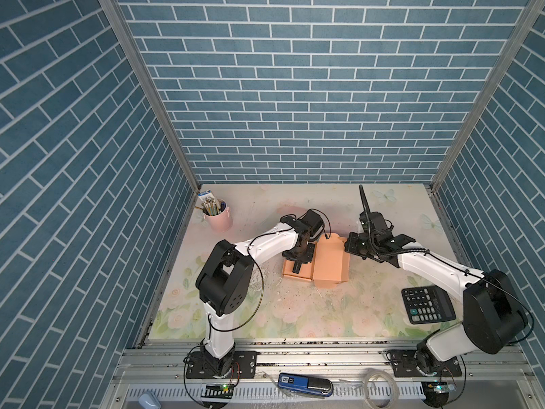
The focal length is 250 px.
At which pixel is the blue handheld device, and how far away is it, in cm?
(288, 381), 69.2 cm
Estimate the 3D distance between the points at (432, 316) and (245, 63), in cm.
104.5
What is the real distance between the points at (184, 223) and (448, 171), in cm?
125.2
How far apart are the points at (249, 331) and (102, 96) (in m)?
0.820
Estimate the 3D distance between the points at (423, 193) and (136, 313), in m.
1.278
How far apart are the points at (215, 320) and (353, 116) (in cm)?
84.3
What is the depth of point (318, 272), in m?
0.904
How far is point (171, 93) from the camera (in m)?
0.917
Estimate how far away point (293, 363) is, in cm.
76.6
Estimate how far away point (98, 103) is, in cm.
68.5
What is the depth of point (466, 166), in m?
1.043
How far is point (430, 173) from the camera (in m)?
1.226
